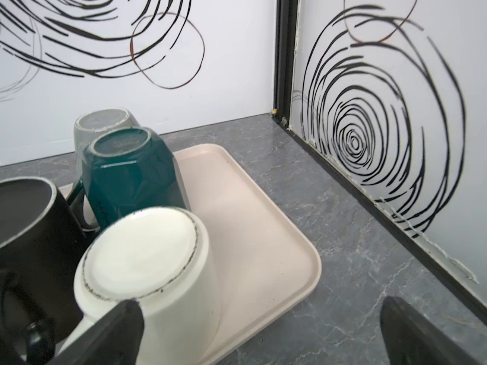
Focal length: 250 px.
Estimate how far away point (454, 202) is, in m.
0.270
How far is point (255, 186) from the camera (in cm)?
32.3
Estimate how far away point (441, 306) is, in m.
0.214
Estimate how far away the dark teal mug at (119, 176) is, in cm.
20.8
